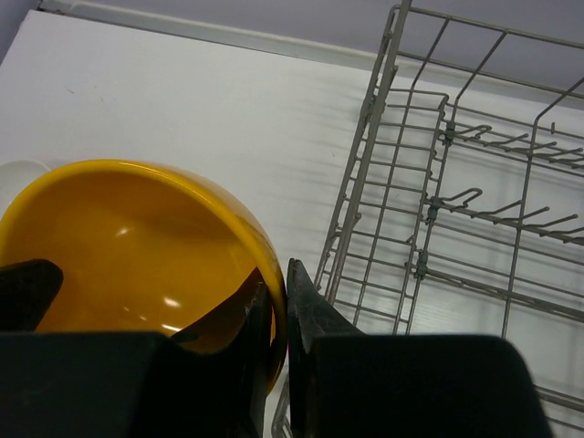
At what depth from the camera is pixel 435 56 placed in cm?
50.7

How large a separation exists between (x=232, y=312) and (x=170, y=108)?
508mm

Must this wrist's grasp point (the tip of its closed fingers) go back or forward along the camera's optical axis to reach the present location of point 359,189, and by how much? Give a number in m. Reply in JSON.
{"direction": "forward", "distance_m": 0.096}

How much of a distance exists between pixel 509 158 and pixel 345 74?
257 mm

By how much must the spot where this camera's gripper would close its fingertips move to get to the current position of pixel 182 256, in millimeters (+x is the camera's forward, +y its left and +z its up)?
(25, 49, 2)

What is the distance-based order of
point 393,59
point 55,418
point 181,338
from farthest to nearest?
point 393,59, point 181,338, point 55,418

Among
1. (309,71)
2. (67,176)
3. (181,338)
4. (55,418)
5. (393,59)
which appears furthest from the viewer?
(309,71)

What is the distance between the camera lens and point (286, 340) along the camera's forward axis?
7.2 centimetres

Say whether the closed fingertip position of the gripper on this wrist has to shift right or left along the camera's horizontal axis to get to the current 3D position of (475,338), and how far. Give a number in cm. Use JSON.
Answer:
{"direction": "right", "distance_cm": 2.3}

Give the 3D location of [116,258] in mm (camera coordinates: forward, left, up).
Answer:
(165, 82, -17)

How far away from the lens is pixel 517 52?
47.2 centimetres

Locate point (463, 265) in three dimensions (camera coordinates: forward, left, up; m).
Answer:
(0.438, -0.207, -0.054)

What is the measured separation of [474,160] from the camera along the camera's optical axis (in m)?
0.470

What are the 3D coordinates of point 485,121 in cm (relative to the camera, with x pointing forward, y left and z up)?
(48.4, -26.0, 13.5)

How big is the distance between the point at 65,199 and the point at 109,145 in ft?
1.444

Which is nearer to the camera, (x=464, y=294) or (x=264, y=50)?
(x=464, y=294)

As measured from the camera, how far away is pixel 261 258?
118 mm

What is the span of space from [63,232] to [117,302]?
4.3 cm

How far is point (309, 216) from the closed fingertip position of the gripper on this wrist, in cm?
33.5

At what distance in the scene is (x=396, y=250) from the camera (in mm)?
443

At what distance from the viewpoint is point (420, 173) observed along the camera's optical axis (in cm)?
46.5

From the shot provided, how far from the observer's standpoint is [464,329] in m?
0.422

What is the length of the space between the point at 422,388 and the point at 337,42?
0.590 m

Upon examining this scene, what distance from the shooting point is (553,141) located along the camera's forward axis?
0.470 metres

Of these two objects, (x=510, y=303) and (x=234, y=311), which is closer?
(x=234, y=311)

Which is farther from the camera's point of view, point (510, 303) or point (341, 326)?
point (510, 303)

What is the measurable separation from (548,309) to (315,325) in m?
0.456
